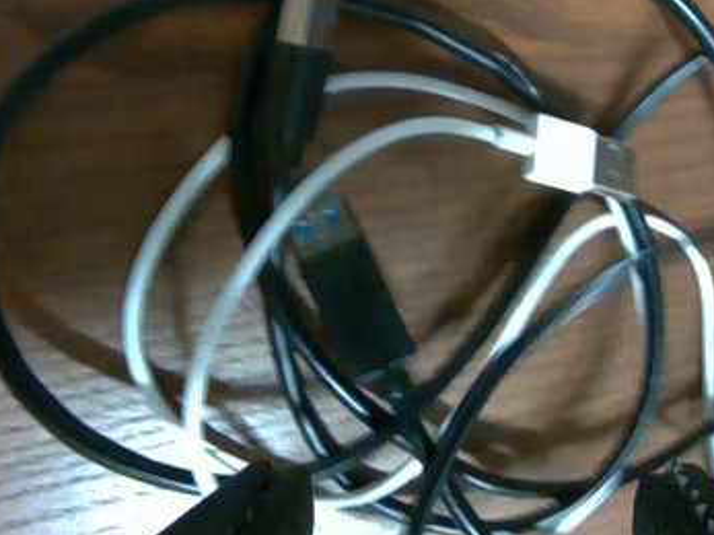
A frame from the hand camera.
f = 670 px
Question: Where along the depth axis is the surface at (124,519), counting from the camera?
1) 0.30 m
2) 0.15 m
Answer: 2)

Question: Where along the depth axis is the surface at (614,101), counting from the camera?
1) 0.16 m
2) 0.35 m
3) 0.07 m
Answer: 1)

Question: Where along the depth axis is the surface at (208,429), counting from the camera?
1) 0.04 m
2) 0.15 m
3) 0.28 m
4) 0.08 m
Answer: 2)

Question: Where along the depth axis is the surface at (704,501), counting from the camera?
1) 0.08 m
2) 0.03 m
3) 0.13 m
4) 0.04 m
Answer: 1)

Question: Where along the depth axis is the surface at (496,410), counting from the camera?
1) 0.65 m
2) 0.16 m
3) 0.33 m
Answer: 2)

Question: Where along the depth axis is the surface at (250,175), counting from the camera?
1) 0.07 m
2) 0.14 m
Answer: 2)

